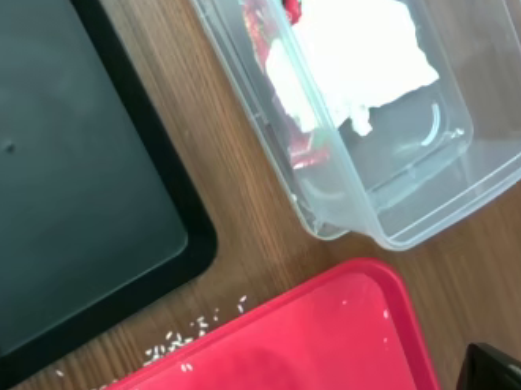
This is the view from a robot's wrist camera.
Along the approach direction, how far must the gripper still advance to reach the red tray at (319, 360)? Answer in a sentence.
Projected onto the approach axis, the distance from the fingertips to the red tray at (319, 360) comes to 24.6 cm.

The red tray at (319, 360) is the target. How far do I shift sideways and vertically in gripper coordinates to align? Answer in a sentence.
The in-plane displacement from the gripper axis to the red tray at (319, 360) amounts to 8.7 cm right and 24.0 cm down.

